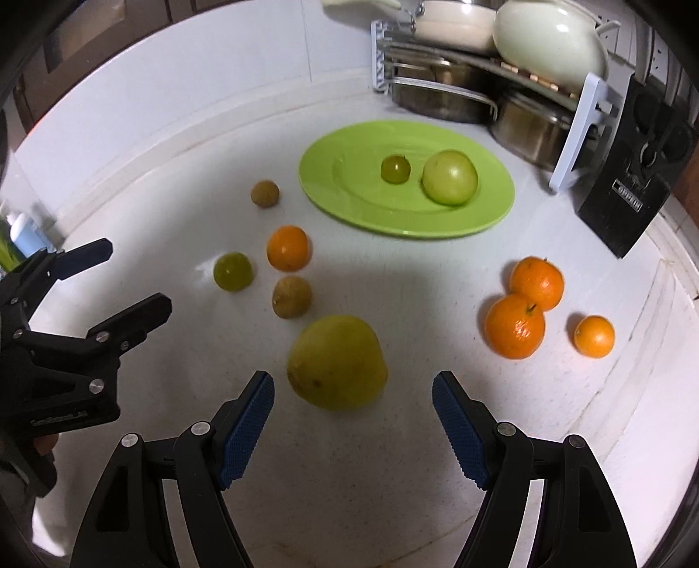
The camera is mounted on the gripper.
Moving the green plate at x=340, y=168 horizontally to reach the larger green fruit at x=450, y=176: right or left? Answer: Right
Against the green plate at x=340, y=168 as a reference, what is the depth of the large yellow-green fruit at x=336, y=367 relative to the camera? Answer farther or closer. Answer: Closer
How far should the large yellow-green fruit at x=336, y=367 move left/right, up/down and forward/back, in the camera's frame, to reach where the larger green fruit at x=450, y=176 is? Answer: Right by 3.4 inches, then up by 5.1 inches, then forward by 3.1 inches
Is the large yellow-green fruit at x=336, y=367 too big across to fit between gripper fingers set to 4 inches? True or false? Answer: False
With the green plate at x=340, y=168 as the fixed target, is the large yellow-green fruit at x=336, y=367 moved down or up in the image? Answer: Up
